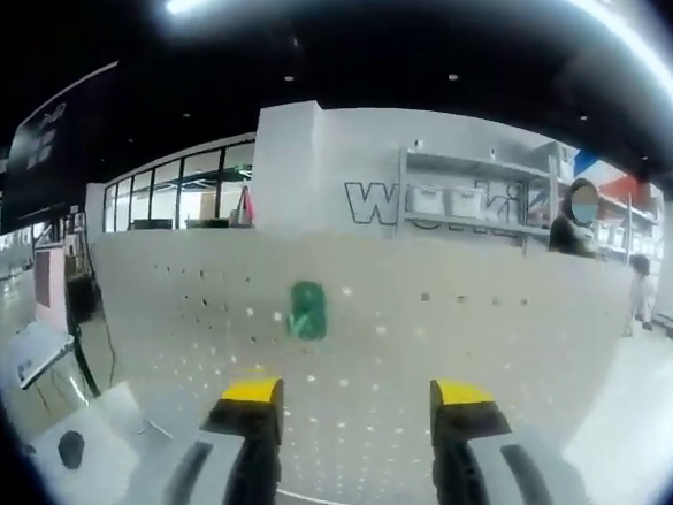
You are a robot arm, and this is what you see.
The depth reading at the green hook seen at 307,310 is 16.6 cm.
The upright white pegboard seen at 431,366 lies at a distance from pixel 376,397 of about 5.0 cm.
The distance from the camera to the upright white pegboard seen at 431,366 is 15.1 cm.
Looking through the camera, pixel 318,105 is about 253.6 cm away.
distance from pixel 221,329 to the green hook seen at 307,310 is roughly 8.8 cm
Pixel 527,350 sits 13.2 cm from the camera.
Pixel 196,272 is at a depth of 18.7 cm.
